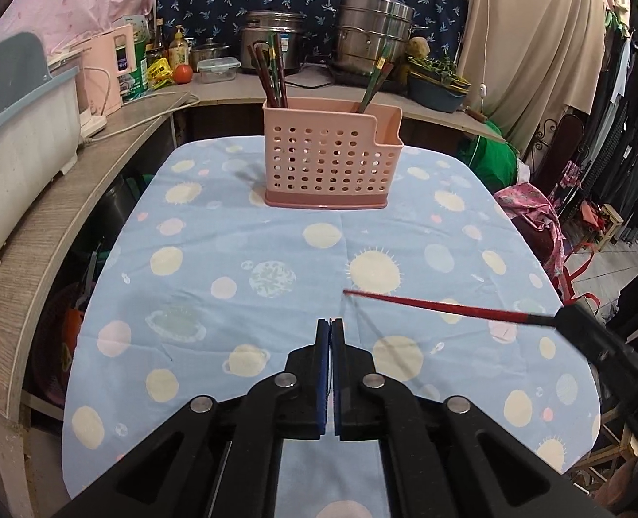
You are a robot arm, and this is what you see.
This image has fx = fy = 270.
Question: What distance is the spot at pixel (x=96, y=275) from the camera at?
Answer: about 46 centimetres

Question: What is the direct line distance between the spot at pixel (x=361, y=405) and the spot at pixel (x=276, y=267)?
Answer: about 25 centimetres

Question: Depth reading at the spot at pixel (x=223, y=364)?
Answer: about 23 centimetres

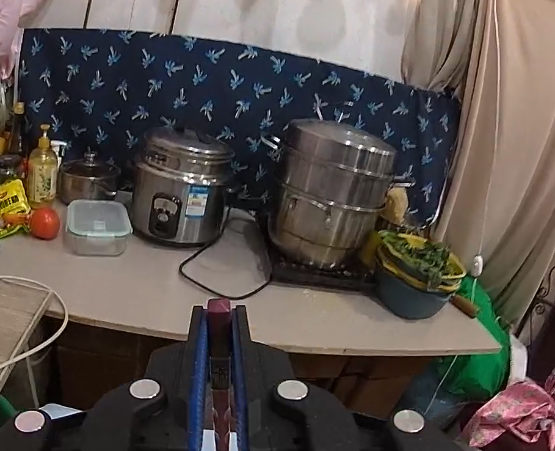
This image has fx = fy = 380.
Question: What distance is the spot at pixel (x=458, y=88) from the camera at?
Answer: about 115 centimetres

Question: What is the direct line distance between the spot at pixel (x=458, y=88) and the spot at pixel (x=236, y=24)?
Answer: about 79 centimetres

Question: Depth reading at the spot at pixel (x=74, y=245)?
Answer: about 74 centimetres

